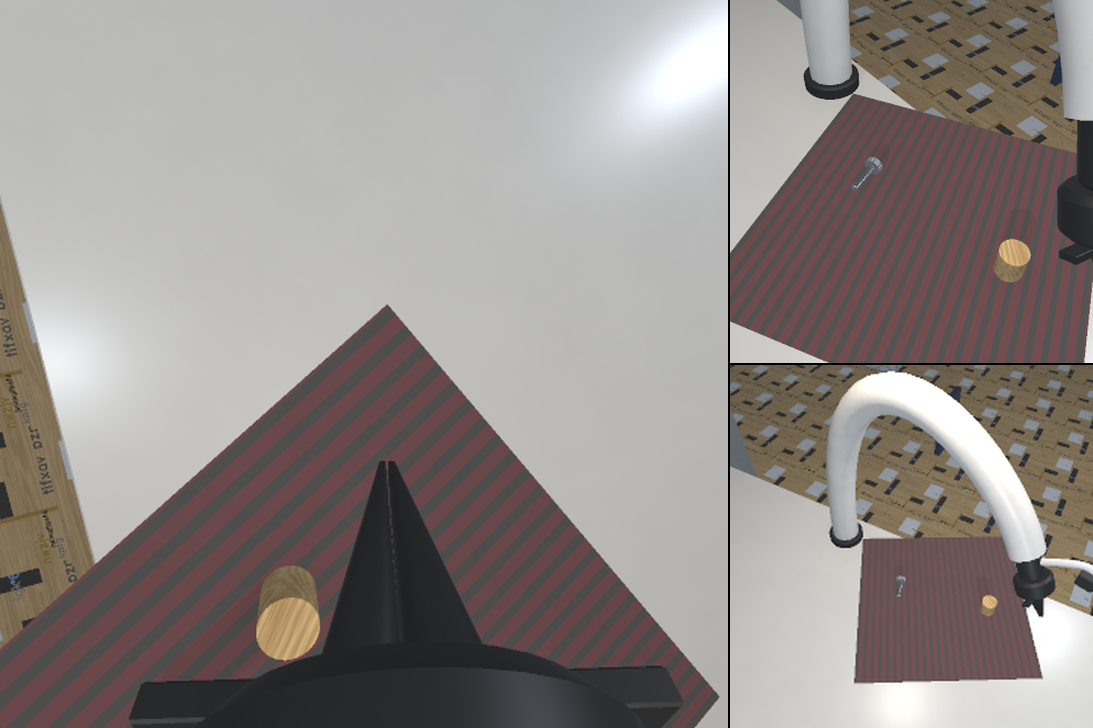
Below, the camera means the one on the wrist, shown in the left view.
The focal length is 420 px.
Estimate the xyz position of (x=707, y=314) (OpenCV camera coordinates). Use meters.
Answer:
(0.262, -0.037, 0.317)

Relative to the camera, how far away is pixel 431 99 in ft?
0.91

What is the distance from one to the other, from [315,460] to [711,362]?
0.31m

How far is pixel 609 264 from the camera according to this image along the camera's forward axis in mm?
301

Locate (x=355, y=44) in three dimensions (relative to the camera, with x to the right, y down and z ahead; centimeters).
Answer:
(-0.5, -20.2, 26.7)

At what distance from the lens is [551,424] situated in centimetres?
29.6

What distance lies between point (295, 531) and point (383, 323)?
14.3 cm

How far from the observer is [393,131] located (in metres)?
0.27

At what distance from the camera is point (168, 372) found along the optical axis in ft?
0.82

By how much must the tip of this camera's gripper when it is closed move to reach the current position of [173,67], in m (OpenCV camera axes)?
(-0.119, -0.205, 0.123)

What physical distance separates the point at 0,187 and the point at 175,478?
7.42 inches

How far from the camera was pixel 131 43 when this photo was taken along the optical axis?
0.24 metres

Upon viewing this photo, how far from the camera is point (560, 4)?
291 millimetres

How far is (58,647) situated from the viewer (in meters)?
0.24

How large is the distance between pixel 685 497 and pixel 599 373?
0.12 m

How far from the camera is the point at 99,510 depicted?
0.25 meters

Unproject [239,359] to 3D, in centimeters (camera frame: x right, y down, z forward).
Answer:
(-7.6, -0.2, 25.8)

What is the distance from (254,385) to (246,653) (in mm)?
166

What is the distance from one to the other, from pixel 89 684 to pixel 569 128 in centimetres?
46.7
